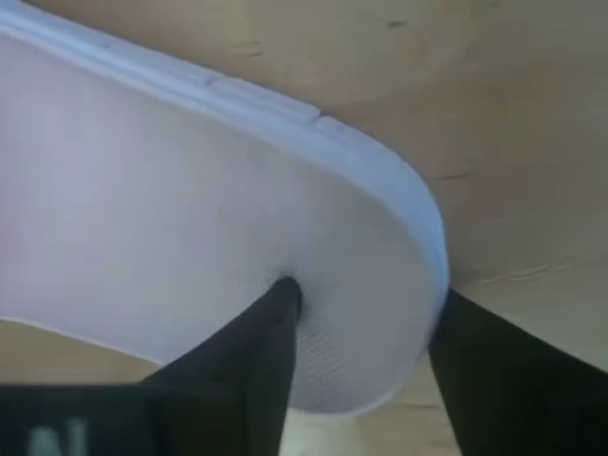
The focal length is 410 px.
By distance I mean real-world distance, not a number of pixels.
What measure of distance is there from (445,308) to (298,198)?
0.146ft

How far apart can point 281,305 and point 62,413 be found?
5.2 centimetres

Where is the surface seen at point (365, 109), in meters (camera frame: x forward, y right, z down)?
(0.098, 0.015, -0.029)

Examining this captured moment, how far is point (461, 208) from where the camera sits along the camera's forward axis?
0.100m

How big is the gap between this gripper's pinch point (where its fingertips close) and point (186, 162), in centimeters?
5.9

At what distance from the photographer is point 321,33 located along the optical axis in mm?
94

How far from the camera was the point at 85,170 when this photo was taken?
119 mm

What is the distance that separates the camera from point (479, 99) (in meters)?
0.089

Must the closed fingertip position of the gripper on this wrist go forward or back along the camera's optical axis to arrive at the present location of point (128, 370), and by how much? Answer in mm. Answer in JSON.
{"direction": "forward", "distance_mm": 54}

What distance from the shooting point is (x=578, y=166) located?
0.287 feet

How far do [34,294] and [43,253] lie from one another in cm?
2.0

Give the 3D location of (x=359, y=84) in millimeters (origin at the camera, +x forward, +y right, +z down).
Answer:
(96, 13, -34)

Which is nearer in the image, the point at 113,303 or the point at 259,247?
the point at 259,247

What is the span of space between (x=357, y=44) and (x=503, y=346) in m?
0.070

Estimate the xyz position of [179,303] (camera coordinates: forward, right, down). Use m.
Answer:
(0.132, -0.040, 0.024)

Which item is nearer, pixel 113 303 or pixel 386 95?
pixel 386 95

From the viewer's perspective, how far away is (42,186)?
12.6 cm

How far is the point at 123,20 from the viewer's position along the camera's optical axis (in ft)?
0.350

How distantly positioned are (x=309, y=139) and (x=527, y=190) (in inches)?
2.10

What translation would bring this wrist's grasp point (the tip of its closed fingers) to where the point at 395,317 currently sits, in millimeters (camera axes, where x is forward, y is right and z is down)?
(2, 9, 6)

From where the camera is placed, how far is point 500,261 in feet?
0.335

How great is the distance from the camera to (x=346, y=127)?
101mm

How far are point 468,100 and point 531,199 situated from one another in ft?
0.092

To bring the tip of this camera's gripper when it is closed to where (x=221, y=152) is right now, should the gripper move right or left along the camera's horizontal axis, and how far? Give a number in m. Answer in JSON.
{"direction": "left", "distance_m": 0.038}
